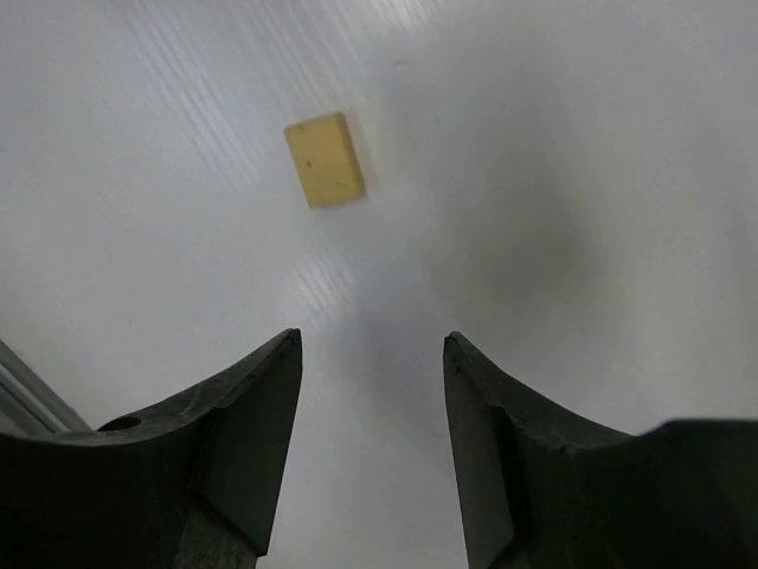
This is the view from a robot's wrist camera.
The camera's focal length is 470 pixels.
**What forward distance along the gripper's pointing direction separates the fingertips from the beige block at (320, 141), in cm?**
7.2 cm more.

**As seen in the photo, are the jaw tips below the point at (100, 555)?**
Nope.

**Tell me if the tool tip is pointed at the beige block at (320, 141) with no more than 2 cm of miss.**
Nope

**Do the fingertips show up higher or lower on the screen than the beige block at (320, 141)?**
The fingertips are lower in the photo.

